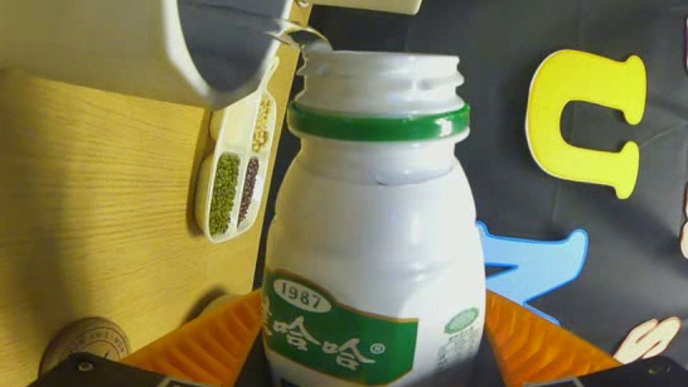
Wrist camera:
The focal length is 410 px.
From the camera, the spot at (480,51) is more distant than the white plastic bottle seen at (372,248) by 26 inches.
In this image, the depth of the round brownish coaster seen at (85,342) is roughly 8 inches.
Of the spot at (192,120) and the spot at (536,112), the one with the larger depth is the spot at (536,112).
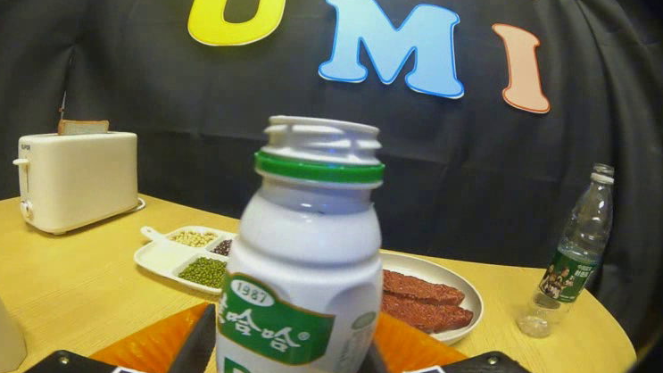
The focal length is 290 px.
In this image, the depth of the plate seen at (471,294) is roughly 12 inches.
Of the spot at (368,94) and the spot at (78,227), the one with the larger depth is the spot at (368,94).
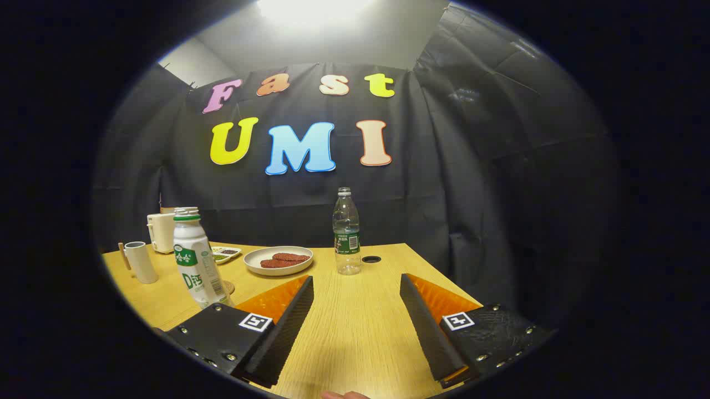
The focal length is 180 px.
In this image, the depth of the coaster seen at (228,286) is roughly 11 inches.
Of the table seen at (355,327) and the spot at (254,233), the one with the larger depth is the spot at (254,233).
